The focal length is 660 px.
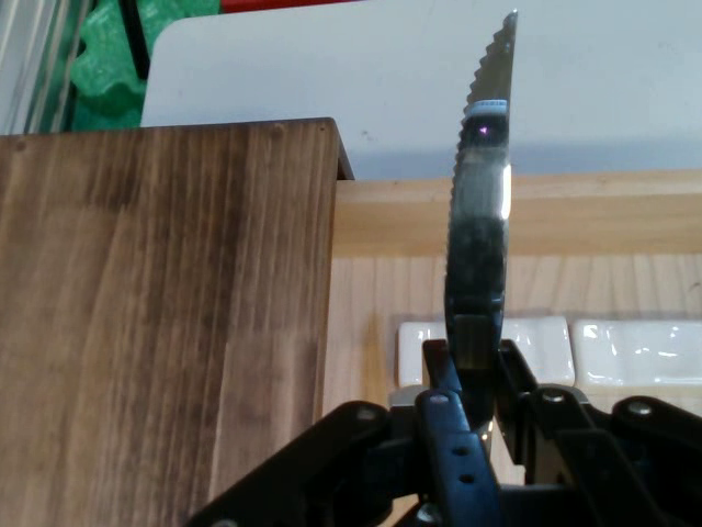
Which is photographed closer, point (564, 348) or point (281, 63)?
point (564, 348)

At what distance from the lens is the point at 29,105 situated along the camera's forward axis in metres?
0.60

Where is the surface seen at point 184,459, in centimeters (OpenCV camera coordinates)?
(-8.1, 9.6, 32.5)

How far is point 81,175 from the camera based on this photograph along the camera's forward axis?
39.7 centimetres

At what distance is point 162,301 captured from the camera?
0.36m

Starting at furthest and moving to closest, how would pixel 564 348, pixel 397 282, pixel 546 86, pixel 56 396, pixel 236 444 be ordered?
pixel 546 86 > pixel 397 282 > pixel 564 348 > pixel 56 396 > pixel 236 444

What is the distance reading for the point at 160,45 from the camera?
0.61m

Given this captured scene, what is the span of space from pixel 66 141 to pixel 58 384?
0.493 ft

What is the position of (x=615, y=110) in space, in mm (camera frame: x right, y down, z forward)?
(199, -115, 505)

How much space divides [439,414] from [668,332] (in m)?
0.32

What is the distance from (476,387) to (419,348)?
24.7 centimetres

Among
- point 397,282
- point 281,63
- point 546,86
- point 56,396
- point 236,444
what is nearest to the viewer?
point 236,444

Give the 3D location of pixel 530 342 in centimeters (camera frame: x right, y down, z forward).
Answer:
(11.0, 4.9, 41.1)

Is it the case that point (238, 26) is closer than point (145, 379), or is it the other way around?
point (145, 379)

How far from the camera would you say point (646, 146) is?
490mm

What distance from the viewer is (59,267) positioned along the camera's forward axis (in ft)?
1.24

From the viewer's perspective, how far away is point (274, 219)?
36.3cm

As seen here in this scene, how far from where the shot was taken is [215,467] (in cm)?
32.1

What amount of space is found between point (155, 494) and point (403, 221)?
20.2 centimetres

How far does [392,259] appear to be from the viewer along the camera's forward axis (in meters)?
0.46

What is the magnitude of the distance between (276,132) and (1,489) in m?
0.24

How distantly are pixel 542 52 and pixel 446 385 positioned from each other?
45.3 cm

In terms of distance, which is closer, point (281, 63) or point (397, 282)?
point (397, 282)
